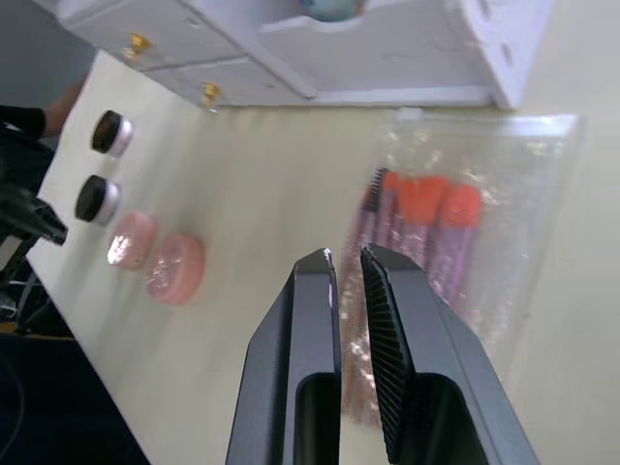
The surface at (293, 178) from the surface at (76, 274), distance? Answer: 33.2 cm
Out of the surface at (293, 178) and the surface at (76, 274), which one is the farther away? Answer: The surface at (76, 274)
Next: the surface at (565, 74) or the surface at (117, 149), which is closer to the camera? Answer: The surface at (565, 74)
